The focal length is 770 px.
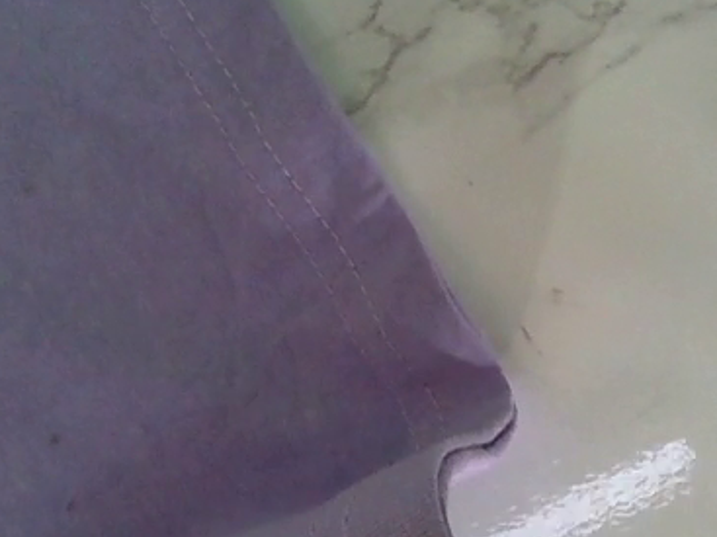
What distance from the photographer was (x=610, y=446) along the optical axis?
143mm

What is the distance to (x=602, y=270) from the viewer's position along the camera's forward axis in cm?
13.7

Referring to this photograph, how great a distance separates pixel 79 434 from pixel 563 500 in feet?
0.330

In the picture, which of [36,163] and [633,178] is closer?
[633,178]

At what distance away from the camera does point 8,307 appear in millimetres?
164

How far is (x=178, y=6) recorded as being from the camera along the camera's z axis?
5.77 inches

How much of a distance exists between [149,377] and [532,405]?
0.076 m

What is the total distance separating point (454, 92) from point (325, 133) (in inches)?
0.96

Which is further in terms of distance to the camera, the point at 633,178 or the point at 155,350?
the point at 155,350

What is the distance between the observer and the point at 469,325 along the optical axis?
144 mm

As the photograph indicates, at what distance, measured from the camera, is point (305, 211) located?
5.73 inches

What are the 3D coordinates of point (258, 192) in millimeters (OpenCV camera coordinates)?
(-18, -14, 147)

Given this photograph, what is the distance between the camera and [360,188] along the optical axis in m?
0.143

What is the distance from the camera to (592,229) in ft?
0.448

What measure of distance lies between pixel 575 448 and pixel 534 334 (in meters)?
0.024

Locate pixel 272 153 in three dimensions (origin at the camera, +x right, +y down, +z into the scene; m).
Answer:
(-0.015, -0.021, 0.145)
